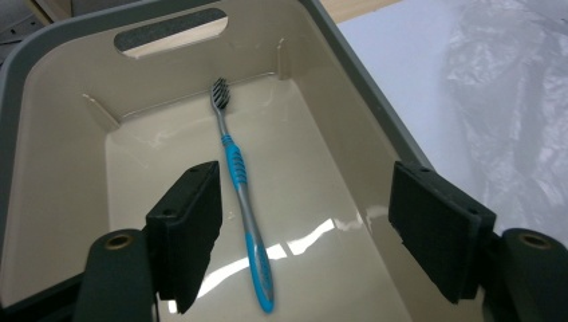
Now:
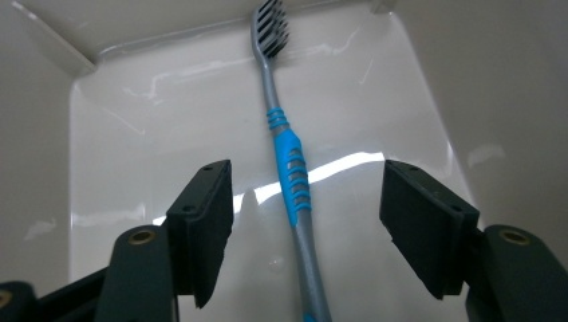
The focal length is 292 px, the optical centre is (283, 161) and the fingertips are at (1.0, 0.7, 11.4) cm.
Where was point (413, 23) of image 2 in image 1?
[302, 83]
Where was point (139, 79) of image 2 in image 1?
[145, 131]
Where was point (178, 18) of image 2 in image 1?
[168, 93]
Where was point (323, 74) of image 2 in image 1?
[253, 115]
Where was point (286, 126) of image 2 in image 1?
[231, 142]
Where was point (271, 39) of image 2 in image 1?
[220, 99]
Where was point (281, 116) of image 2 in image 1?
[229, 138]
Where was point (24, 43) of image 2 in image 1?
[86, 114]
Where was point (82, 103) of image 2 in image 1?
[112, 147]
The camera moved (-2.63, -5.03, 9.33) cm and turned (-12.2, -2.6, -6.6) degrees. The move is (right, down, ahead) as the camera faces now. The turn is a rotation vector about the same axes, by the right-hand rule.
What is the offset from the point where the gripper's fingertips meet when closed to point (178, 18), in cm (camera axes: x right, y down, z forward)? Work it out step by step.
In image 1: (168, 93)
Lens distortion: small
Without the rotation = (168, 93) rotated by (12.2, 2.6, 6.6) degrees = (187, 11)
Shift in x = 187 - 178 = 9 px, too small to triangulate
Depth by eye ≈ 14.0 cm
Right of the camera = (x - centre x) · depth / focal length = (178 - 283) · 14.0 / 292 = -5.0 cm
Down from the camera = (y - centre y) · depth / focal length = (18 - 161) · 14.0 / 292 = -6.9 cm
From the fingertips = (right, down, depth) - fingertips = (-5.0, -6.9, 14.0) - (1.0, 0.7, 11.4) = (-6.0, -7.6, 2.6) cm
Between the fingers? no
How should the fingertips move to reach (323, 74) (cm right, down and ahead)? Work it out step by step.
In image 1: (253, 115)
Lens distortion: small
Without the rotation = (253, 115) rotated by (12.2, 2.6, 6.6) degrees = (274, 46)
Shift in x = 274 - 323 = -49 px
Pixels from centre = 274 - 283 = -9 px
Depth = (focal length · move right - pixels from centre · move ahead) / shift = (292 · (-2.63) - (-9) · 9.33) / (-49) = (-767.96 - (-83.97)) / (-49) = -683.99 / (-49) = 14.0 cm
Right of the camera = (x - centre x) · depth / focal length = (323 - 283) · 14.0 / 292 = 1.9 cm
Down from the camera = (y - centre y) · depth / focal length = (74 - 161) · 14.0 / 292 = -4.2 cm
From the fingertips = (right, down, depth) - fingertips = (1.9, -4.2, 14.0) - (1.0, 0.7, 11.4) = (0.9, -4.9, 2.6) cm
Between the fingers? no
